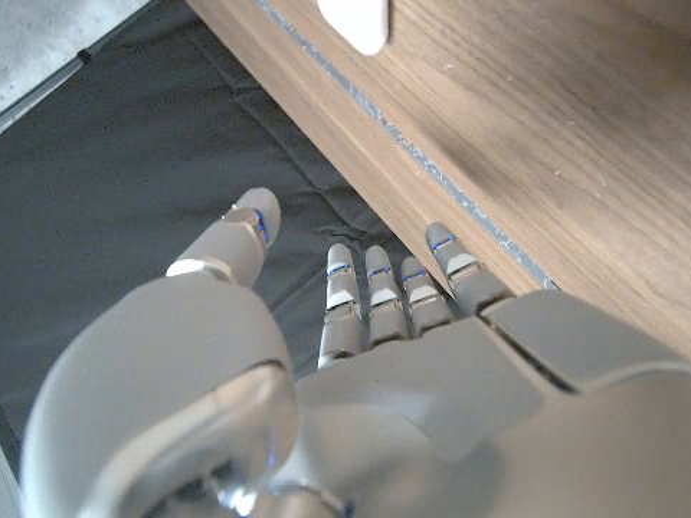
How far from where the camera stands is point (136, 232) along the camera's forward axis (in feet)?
2.16

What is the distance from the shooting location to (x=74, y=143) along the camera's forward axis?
2.397 feet

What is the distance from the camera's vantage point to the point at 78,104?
0.75 m

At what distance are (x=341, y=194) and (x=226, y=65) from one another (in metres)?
0.38

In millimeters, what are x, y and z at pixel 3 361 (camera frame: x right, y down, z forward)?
(-702, 196, 662)

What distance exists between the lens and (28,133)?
0.76m

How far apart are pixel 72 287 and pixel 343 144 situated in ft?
2.06

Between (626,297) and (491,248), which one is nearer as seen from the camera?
(626,297)

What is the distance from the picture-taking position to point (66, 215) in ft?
2.29

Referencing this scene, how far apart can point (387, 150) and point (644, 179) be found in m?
0.23

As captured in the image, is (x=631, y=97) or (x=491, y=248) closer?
(x=631, y=97)

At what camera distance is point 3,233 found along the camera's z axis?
0.72 meters

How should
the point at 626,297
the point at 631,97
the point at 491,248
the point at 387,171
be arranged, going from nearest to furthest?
the point at 631,97 → the point at 626,297 → the point at 491,248 → the point at 387,171

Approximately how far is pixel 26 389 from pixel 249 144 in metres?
0.63

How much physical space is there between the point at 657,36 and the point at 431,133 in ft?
0.49

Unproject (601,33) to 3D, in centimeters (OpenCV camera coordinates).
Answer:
(9.2, -7.4, 11.6)

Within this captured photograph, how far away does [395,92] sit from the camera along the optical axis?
0.25 meters

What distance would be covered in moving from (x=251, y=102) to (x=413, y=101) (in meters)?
0.52

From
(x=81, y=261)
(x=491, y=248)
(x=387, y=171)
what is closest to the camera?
(x=491, y=248)

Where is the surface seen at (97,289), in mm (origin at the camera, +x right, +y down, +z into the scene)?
(-500, 58, 650)

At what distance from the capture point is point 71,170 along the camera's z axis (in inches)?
28.23

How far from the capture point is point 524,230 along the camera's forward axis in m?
0.23

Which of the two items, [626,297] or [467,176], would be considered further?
[467,176]
